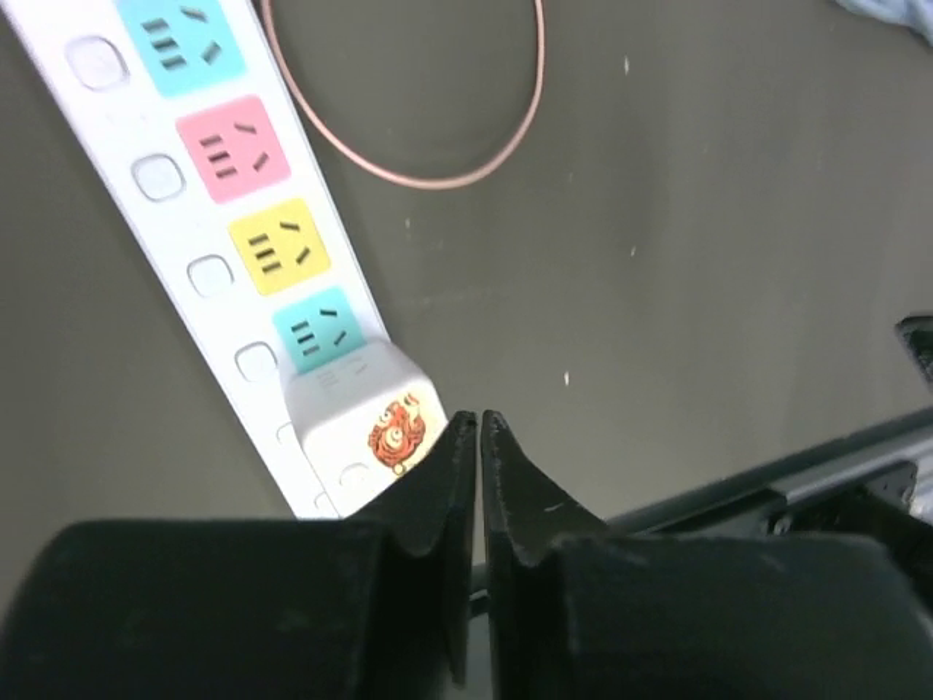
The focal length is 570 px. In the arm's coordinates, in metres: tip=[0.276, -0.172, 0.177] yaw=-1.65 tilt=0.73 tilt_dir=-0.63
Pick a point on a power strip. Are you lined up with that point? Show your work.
Power strip: at (169, 91)
Going straight down, the gripper lands at: (358, 325)
Error right in the picture ~ -0.067 m
Error up in the picture ~ 0.098 m
Picture right, in the arm's axes = (cos(yaw), sin(yaw)) = (cos(-1.65), sin(-1.65)) = (-0.079, -0.997)
Picture up, in the arm's axes = (-sin(yaw), cos(yaw)) = (0.997, -0.079)
Move = error right * picture right + error up * picture up = -0.067 * (-0.079, -0.997) + 0.098 * (0.997, -0.079) = (0.103, 0.059) m
Goal = tip + move = (0.276, -0.172) + (0.103, 0.059) = (0.379, -0.113) m
Distance to move = sqrt(0.103**2 + 0.059**2) = 0.119 m
Lined up (within 0.02 m)? 0.119 >= 0.02, so no
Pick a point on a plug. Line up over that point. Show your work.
Plug: at (368, 411)
Going straight down, the gripper lands at: (358, 325)
Error right in the picture ~ -0.011 m
Error up in the picture ~ -0.022 m
Picture right, in the arm's axes = (cos(yaw), sin(yaw)) = (cos(-1.65), sin(-1.65)) = (-0.079, -0.997)
Picture up, in the arm's axes = (-sin(yaw), cos(yaw)) = (0.997, -0.079)
Move = error right * picture right + error up * picture up = -0.011 * (-0.079, -0.997) + (-0.022) * (0.997, -0.079) = (-0.021, 0.013) m
Goal = tip + move = (0.276, -0.172) + (-0.021, 0.013) = (0.255, -0.159) m
Distance to move = sqrt((-0.021)**2 + 0.013**2) = 0.025 m
Lined up before moving (within 0.02 m)? 0.025 >= 0.02, so no
